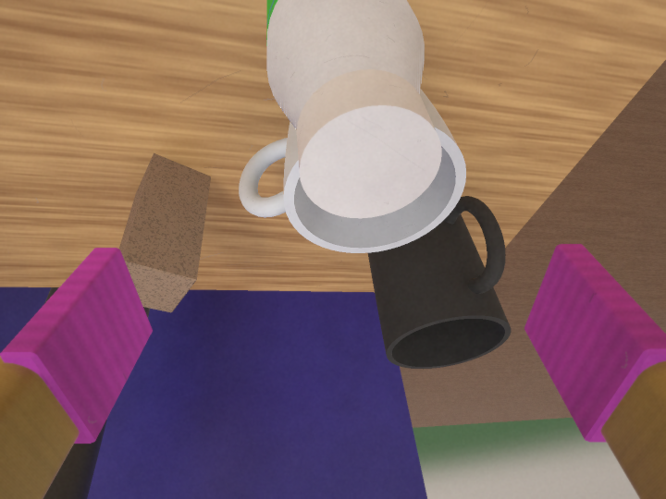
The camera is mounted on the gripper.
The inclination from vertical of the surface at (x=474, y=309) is 0 degrees.
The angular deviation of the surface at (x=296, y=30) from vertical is 18 degrees.
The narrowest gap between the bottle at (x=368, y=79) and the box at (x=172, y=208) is 114 mm.
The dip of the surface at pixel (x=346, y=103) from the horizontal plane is 90 degrees.
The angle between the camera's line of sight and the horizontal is 38 degrees.
